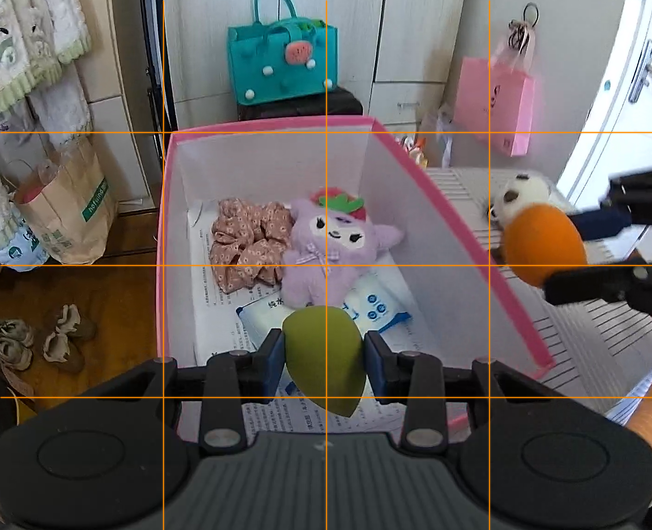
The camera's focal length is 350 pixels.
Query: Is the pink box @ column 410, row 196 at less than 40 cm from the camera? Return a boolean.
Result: True
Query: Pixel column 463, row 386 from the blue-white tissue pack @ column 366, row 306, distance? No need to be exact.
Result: 20 cm.
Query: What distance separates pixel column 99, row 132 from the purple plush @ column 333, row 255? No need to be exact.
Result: 116 cm.
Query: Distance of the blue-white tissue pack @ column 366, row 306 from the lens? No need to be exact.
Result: 29 cm.
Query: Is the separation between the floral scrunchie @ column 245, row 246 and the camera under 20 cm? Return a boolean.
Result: False
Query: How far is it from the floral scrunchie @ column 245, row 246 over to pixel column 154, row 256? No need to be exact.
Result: 102 cm.
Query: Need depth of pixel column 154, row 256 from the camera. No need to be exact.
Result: 116 cm.
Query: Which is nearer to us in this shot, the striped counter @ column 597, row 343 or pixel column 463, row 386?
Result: Pixel column 463, row 386.
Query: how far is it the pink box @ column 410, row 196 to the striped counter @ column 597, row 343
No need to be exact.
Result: 28 cm.
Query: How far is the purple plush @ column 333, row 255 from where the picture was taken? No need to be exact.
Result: 28 cm.
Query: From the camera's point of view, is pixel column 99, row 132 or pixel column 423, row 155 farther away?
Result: Pixel column 423, row 155.
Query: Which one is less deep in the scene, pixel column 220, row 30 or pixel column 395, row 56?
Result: Pixel column 220, row 30.
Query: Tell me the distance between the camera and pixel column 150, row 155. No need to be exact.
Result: 120 cm.
